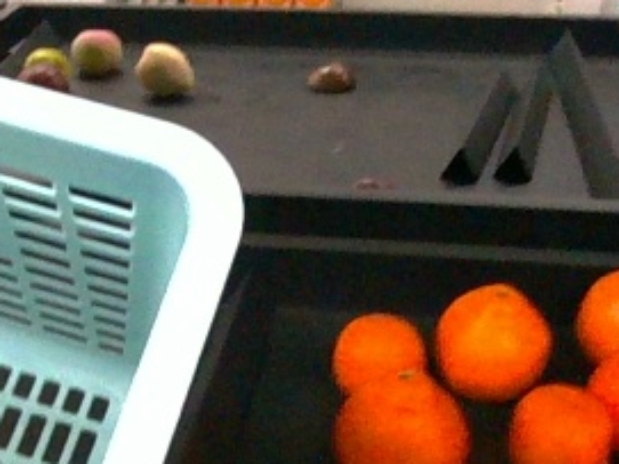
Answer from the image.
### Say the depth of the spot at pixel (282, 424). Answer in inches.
29.4 in

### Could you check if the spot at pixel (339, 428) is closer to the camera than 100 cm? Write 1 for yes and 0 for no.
1

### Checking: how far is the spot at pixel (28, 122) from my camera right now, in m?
0.317 m

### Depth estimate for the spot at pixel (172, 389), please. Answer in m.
0.275 m

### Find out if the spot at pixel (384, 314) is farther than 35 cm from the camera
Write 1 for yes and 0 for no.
1

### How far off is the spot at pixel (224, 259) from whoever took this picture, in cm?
30.0 cm

